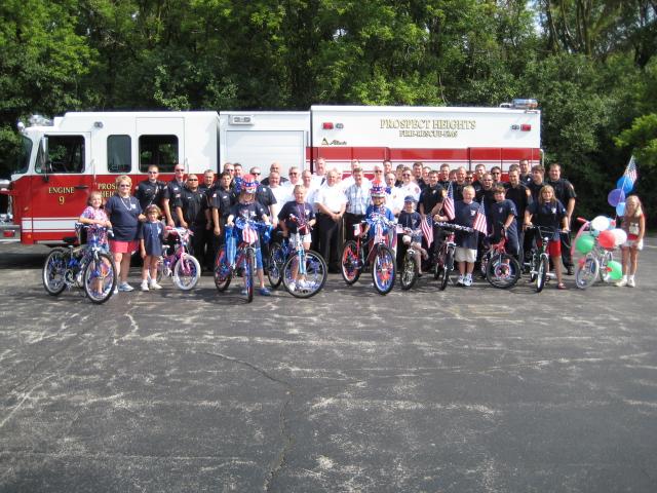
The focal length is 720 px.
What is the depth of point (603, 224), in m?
11.719
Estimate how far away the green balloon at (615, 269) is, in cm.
1192.2
